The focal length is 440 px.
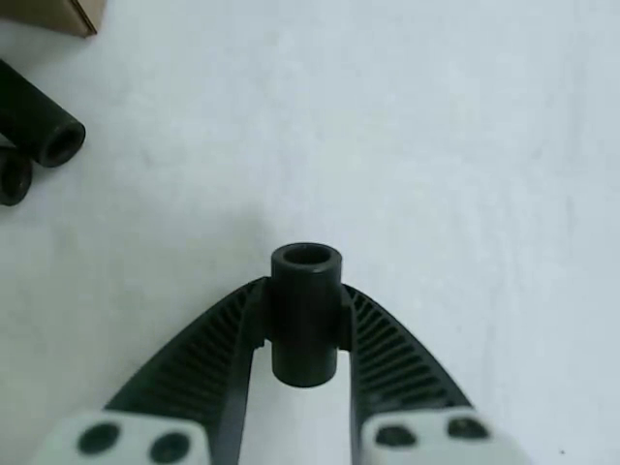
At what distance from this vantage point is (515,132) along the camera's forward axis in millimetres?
163

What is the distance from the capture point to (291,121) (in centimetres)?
15.6

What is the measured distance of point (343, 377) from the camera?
0.476 ft

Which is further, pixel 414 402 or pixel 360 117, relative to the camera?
pixel 360 117

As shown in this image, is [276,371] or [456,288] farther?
[456,288]

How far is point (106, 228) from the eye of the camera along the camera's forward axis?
14.5cm

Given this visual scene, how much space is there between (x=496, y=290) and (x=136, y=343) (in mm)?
123

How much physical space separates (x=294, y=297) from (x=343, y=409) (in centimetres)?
5.2

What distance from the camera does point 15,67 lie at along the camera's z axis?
15.0 centimetres

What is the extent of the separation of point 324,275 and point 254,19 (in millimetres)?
103

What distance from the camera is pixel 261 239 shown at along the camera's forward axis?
0.490 feet

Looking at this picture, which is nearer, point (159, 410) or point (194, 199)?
point (159, 410)

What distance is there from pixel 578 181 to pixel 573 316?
1.95 inches

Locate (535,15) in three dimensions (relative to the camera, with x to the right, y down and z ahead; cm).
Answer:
(8.4, -8.5, 17.1)

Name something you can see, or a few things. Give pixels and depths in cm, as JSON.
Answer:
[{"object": "black sleeve", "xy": [305, 281], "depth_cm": 11.3}]

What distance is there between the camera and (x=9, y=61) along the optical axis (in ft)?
0.491

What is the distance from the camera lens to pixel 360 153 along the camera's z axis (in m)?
0.157

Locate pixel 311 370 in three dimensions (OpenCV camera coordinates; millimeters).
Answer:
(-2, 38, 121)
